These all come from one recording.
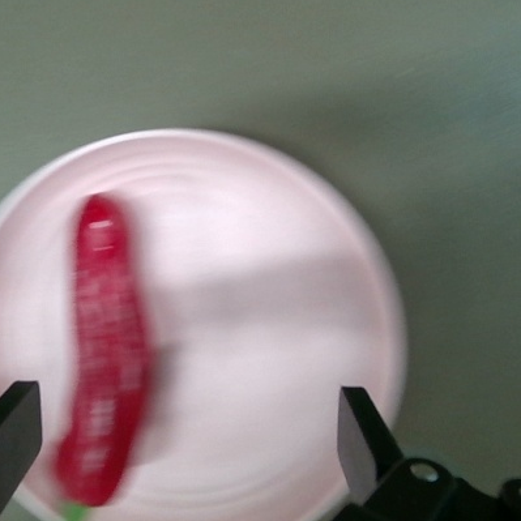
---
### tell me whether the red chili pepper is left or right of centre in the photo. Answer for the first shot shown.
Left.

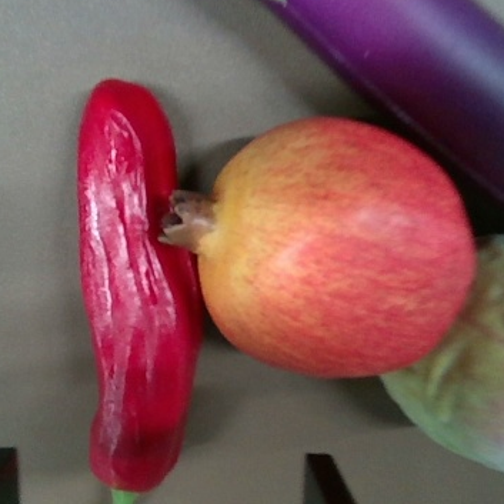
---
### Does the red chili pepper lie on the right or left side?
Left.

